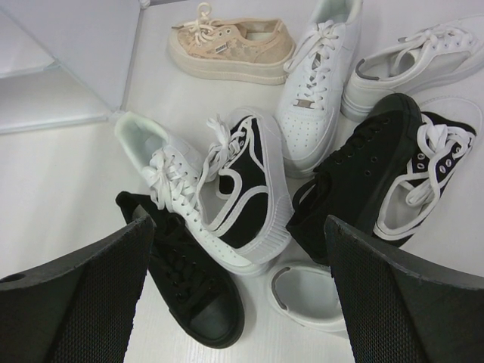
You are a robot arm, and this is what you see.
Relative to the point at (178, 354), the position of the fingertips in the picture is higher.
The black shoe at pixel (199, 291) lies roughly 0.252 m from the fingertips.
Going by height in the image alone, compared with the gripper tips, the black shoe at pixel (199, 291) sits lower.
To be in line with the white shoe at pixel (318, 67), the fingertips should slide 0.108 m right.
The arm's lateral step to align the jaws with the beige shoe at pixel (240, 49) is 0.005 m right.
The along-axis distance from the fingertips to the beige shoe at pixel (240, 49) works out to 0.378 m.
